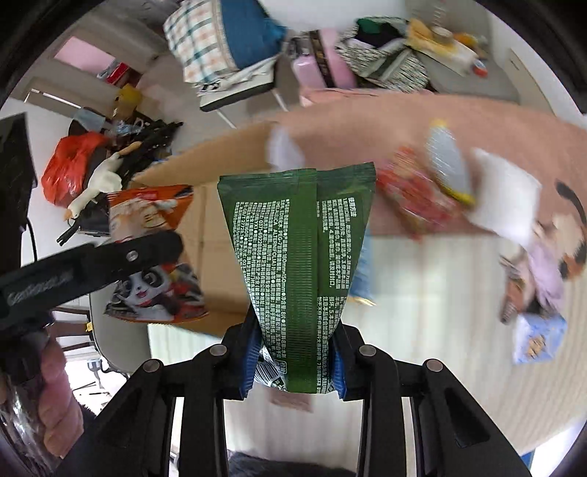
(1) Can you tell how far the spot at (444, 106) is from the camera? Answer in a sentence.
Solution: Looking through the camera, the spot at (444, 106) is about 23.4 cm away.
(2) The spot at (339, 127) — depth? Answer in a sentence.
Solution: The range from the camera to the spot at (339, 127) is 29.9 cm.
(3) what is distance between the spot at (320, 215) and the spot at (339, 127)
Answer in a sentence.
Solution: As the crow flies, the spot at (320, 215) to the spot at (339, 127) is 27.4 cm.
(4) Estimate the distance between the camera and the spot at (404, 238). Answer in a sentence.
Solution: From the viewpoint of this photo, the spot at (404, 238) is 25.6 cm away.
(5) Between the spot at (166, 112) and the spot at (297, 418), what's the distance? Answer in a sentence.
Solution: The straight-line distance between the spot at (166, 112) and the spot at (297, 418) is 264.6 cm.
